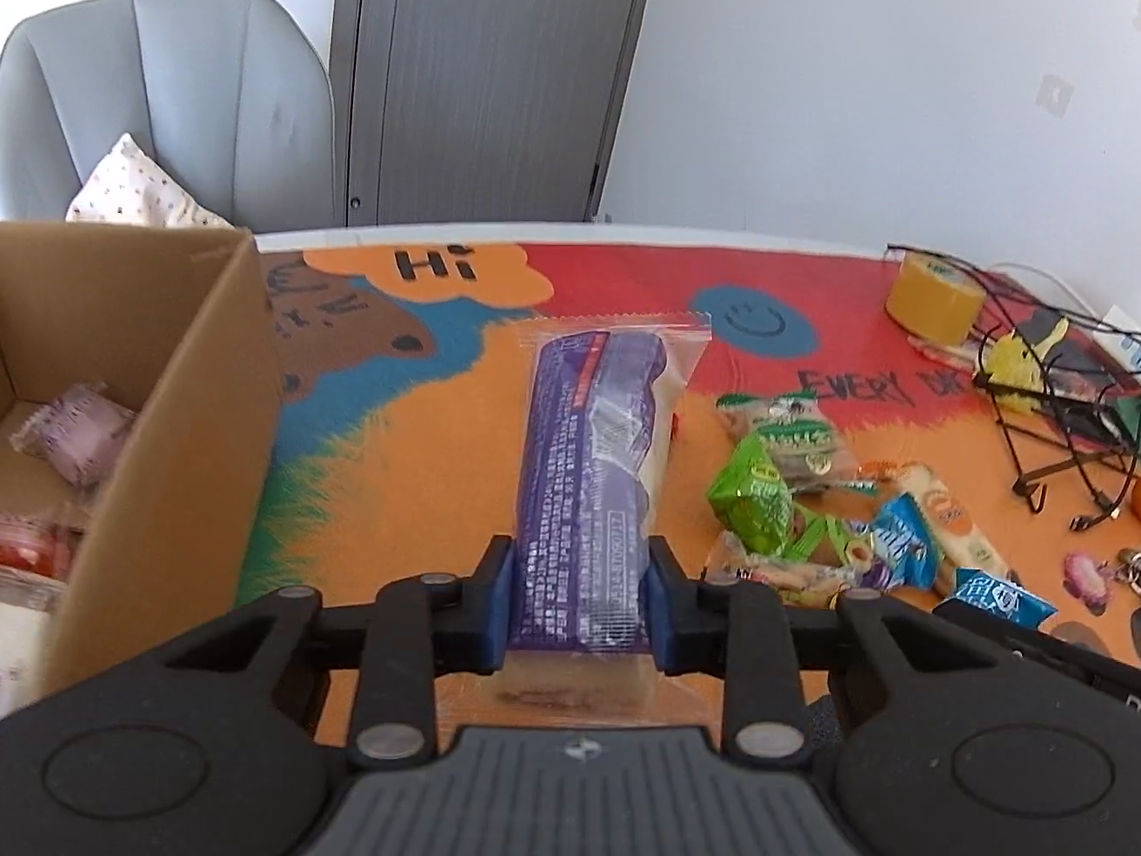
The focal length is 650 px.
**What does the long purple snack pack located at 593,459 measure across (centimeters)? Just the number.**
2.9

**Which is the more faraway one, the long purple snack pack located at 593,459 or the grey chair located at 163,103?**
grey chair

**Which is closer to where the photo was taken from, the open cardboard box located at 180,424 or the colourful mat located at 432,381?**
open cardboard box

